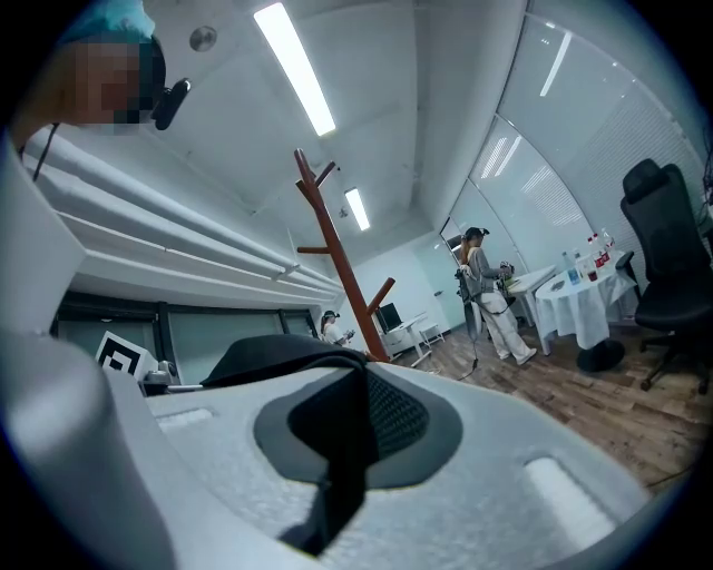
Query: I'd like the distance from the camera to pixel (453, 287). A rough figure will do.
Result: about 4.1 meters
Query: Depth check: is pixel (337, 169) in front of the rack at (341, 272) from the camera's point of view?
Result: no
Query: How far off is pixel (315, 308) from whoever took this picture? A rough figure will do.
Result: about 3.7 meters
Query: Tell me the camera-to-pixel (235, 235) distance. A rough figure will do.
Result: about 1.2 meters
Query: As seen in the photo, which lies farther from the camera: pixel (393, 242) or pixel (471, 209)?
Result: pixel (393, 242)
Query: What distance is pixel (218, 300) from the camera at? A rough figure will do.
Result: about 1.4 meters
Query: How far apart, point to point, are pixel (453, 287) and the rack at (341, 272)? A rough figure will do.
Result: about 4.5 meters
